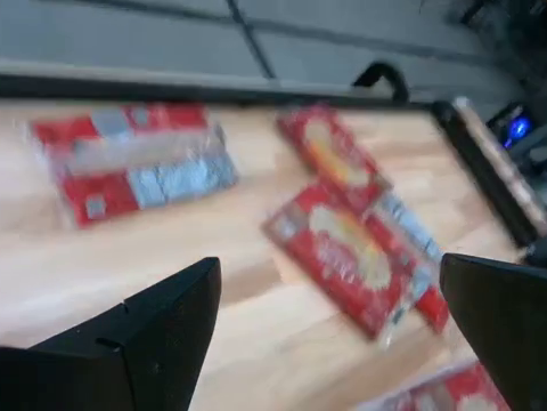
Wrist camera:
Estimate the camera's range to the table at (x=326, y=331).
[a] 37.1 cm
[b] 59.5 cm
a
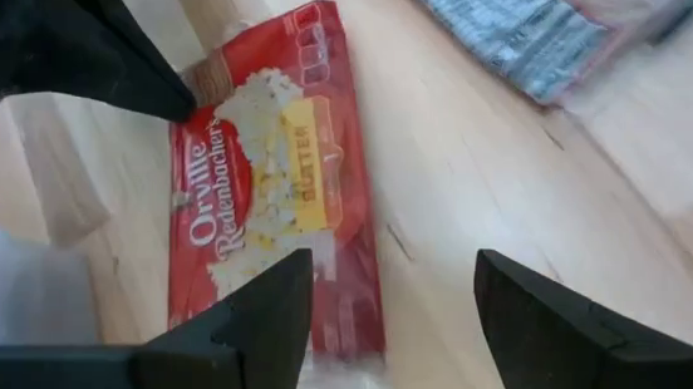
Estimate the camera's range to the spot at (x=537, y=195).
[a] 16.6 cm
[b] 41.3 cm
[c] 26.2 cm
a
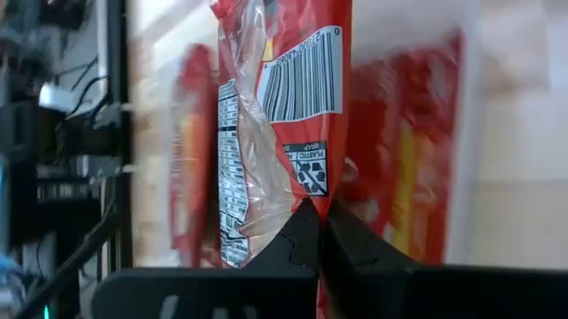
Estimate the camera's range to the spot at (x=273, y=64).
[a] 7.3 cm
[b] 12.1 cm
b
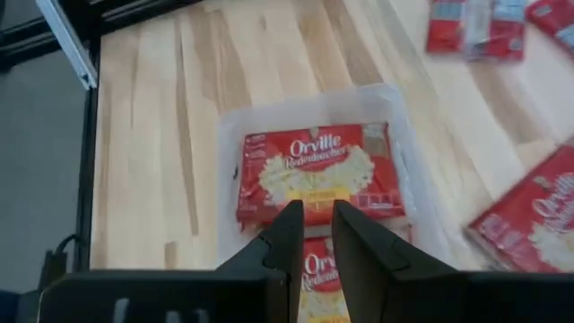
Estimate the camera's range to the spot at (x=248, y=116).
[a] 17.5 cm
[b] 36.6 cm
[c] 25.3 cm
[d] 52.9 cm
b
